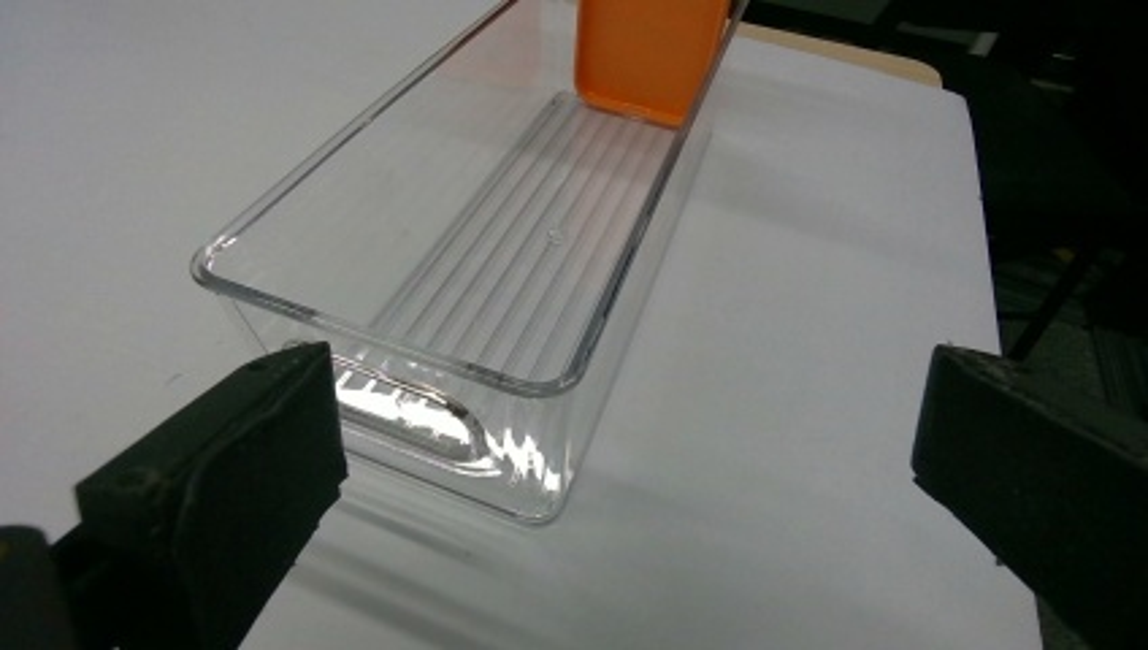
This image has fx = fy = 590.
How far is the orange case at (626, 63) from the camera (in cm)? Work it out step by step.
Real size ≈ 7.4 cm
Opposite edges: (575, 63), (710, 63)
Size in pixels = 710 - 575 = 135 px
Depth = focal length · real size / size in pixels = 590 · 7.4 / 135 = 32.3 cm
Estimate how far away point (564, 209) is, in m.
0.276
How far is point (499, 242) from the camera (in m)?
0.258
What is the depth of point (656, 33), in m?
0.300
